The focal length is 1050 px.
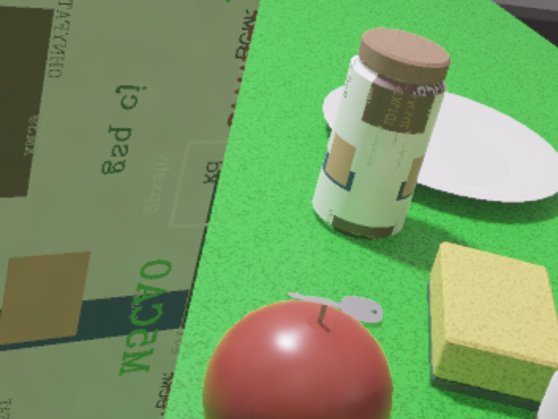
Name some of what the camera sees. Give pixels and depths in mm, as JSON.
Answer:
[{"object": "key", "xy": [351, 305], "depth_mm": 609}, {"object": "sponge", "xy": [492, 328], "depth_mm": 564}]

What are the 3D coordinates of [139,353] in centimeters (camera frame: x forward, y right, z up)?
(36.4, -4.6, -4.8)

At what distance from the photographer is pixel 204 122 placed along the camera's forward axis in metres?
0.325

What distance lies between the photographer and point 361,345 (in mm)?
452

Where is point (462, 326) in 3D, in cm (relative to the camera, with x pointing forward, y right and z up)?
(55.9, 9.9, -6.3)

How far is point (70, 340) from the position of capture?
34.8 centimetres

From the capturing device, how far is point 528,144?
34.05 inches

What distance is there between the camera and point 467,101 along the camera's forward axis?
35.87 inches

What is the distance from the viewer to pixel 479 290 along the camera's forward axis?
1.958 ft

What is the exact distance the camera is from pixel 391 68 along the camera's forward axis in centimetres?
62.7

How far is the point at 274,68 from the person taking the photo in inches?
36.12
